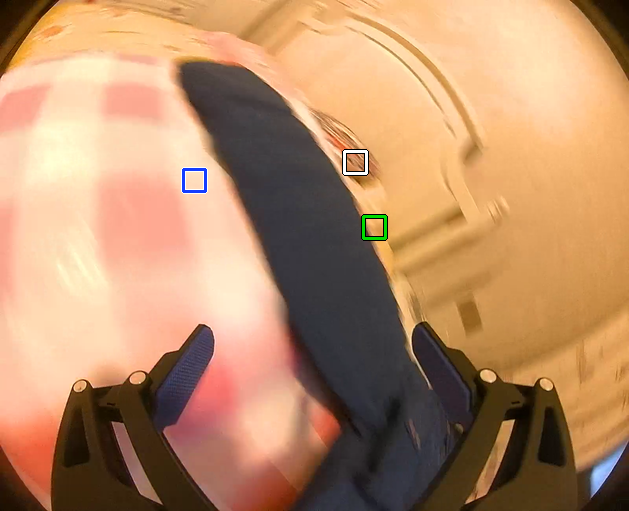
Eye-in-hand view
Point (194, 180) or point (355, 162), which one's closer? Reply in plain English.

Comparing how far point (355, 162) and point (194, 180) are from the camera, the nearer is point (194, 180).

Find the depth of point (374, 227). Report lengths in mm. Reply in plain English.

The camera is separated from point (374, 227) by 843 mm.

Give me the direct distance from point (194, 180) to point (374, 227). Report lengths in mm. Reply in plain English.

distance from point (194, 180) to point (374, 227) is roughly 763 mm

